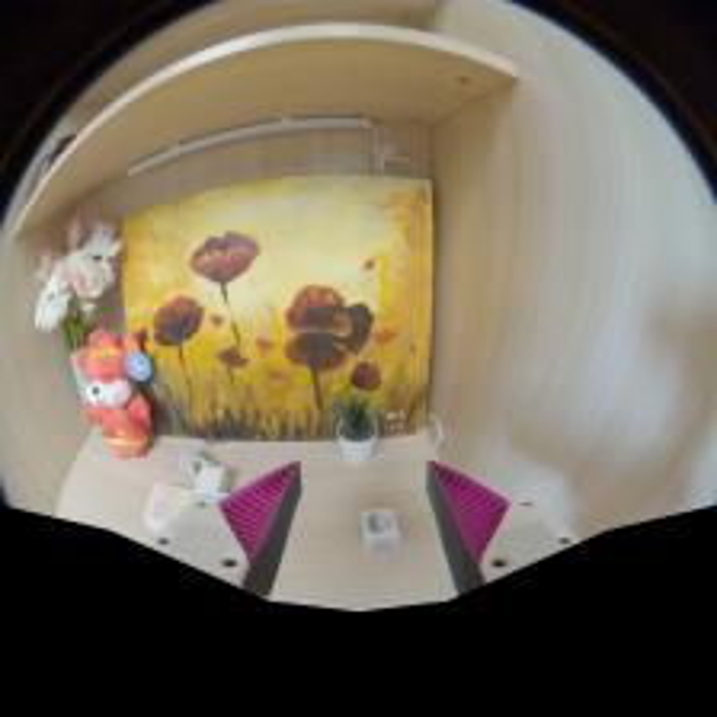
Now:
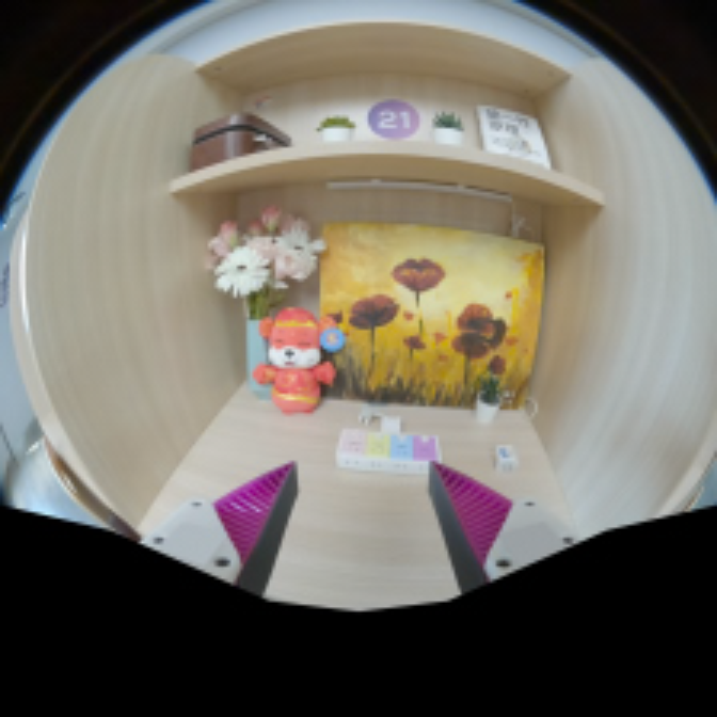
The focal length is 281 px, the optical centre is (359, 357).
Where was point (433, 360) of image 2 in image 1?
[263, 379]
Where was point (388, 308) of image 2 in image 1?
[192, 314]
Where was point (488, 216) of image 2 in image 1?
[335, 153]
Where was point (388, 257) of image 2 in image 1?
[186, 242]
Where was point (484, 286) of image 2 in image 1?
[325, 257]
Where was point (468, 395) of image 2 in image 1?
[329, 424]
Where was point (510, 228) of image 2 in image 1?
[373, 165]
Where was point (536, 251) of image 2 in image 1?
[415, 190]
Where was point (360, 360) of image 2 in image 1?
[176, 387]
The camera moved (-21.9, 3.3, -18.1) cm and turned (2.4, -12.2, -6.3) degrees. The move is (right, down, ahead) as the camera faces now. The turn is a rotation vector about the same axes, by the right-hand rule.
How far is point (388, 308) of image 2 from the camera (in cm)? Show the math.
Match in image 1: (192, 314)
Lens distortion: too large to triangulate
Estimated depth ≈ 58.2 cm
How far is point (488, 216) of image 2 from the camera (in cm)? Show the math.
Match in image 1: (335, 153)
Lens distortion: too large to triangulate
Estimated depth ≈ 51.9 cm
